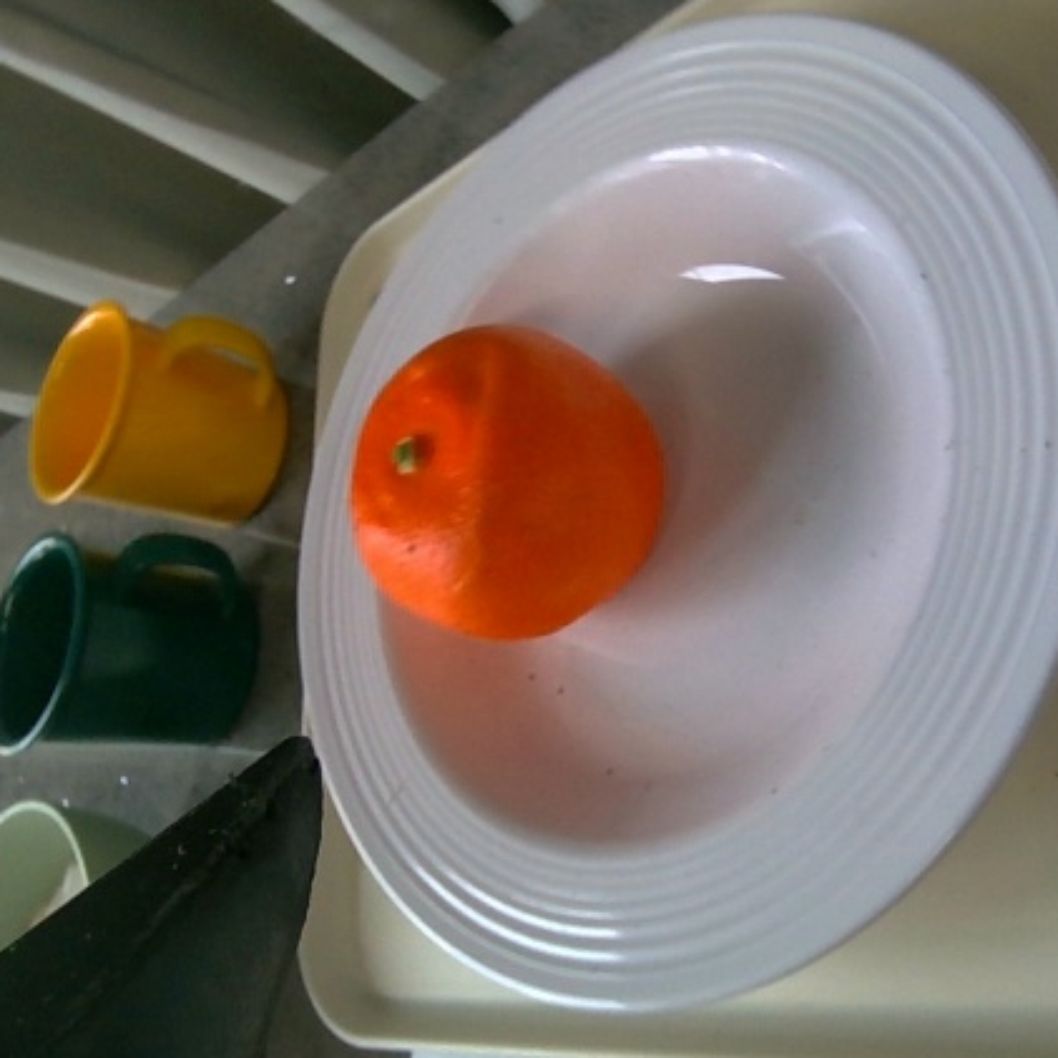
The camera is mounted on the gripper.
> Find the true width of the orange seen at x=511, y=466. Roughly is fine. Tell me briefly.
3 inches wide.
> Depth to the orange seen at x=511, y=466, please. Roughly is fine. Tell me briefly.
8 inches, roughly.
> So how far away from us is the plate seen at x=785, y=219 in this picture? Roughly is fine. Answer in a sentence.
The camera is 9 inches from the plate seen at x=785, y=219.
